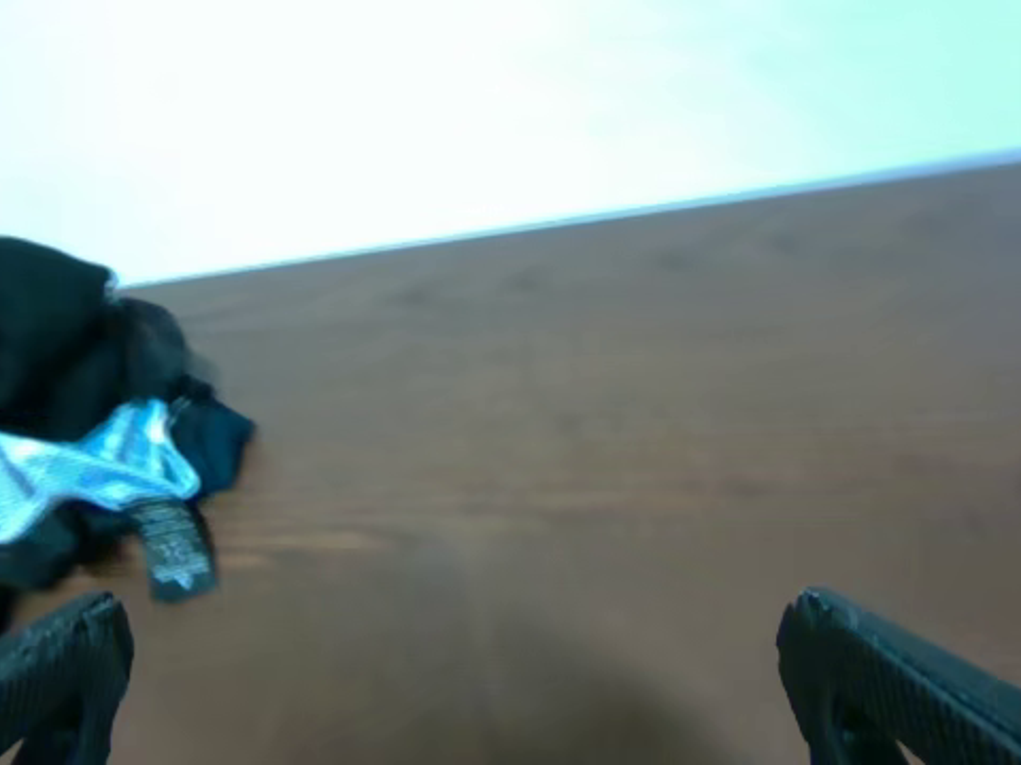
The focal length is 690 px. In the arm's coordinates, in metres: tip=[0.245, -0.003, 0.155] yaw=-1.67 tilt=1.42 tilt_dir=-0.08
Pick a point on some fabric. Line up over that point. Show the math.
Fabric: pixel (15, 474)
Spot straight below the gripper: below the picture
Error right in the picture ≈ -0.203 m
Error up in the picture ≈ 0.160 m
Picture right, in the arm's axes = (cos(yaw), sin(yaw)) = (cos(-1.67), sin(-1.67)) = (-0.099, -0.995)
Picture up, in the arm's axes = (-sin(yaw), cos(yaw)) = (0.995, -0.099)
Move = error right × picture right + error up × picture up = -0.203 × (-0.099, -0.995) + 0.160 × (0.995, -0.099) = (0.179, 0.186) m
New position = tip + move = (0.245, -0.003) + (0.179, 0.186) = (0.424, 0.183) m
Distance to move = √(0.179² + 0.186²) = 0.258 m
Lined up before the move (within 0.02 m)? 0.258 ≥ 0.02, so no
